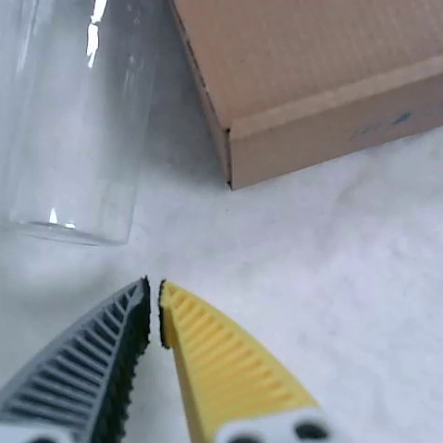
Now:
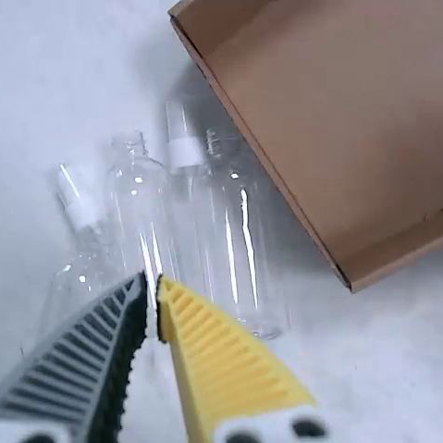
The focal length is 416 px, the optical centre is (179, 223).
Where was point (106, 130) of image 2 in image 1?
out of view
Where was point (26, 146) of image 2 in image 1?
out of view
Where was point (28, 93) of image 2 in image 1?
out of view
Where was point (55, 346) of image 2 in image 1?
on the gripper
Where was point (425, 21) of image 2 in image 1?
out of view
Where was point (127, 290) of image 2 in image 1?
on the gripper
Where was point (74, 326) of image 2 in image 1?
on the gripper
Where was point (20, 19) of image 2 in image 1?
out of view
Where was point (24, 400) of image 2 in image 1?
on the gripper
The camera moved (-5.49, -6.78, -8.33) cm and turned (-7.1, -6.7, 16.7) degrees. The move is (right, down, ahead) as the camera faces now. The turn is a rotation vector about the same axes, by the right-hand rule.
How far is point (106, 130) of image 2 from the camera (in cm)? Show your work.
Match in image 1: out of view, so can't triangulate
Depth by eye ≈ 26.5 cm
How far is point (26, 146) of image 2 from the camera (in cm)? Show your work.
Match in image 1: out of view, so can't triangulate
Depth by eye ≈ 27.9 cm
